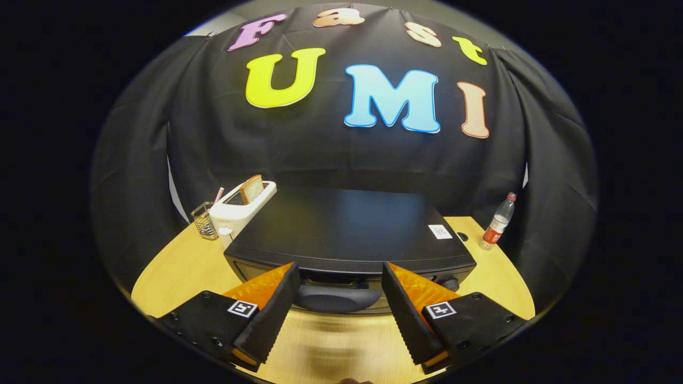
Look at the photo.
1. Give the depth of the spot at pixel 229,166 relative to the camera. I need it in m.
Around 0.565 m.
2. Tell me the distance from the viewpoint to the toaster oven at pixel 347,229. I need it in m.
Around 0.231 m.
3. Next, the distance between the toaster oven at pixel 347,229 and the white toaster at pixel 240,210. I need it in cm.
Around 22.6 cm.
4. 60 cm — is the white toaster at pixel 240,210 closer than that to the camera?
Yes
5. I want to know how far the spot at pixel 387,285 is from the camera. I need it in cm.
11.8 cm.
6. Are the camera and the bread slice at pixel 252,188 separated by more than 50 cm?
No
